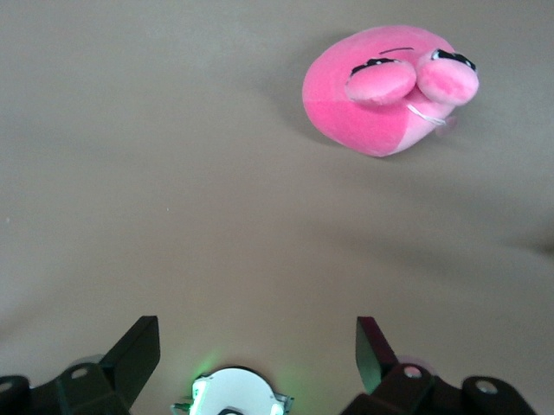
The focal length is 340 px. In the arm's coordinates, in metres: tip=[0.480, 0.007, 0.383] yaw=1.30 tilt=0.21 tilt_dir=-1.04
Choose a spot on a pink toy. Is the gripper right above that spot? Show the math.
Pink toy: pixel (387, 84)
Going straight down, the gripper lands at: (308, 193)
Error right in the image ≈ 0.080 m
Error up in the image ≈ 0.134 m
Image right, in the arm's axes = (cos(yaw), sin(yaw)) = (cos(1.30), sin(1.30)) = (0.267, 0.964)
Image up, in the arm's axes = (-sin(yaw), cos(yaw)) = (-0.964, 0.267)
Move = error right × image right + error up × image up = 0.080 × (0.267, 0.964) + 0.134 × (-0.964, 0.267) = (-0.108, 0.113) m
Goal = tip + move = (0.480, 0.007) + (-0.108, 0.113) = (0.372, 0.120) m
Distance to move = √((-0.108)² + 0.113²) = 0.156 m
Lined up (within 0.02 m)? 0.156 ≥ 0.02, so no
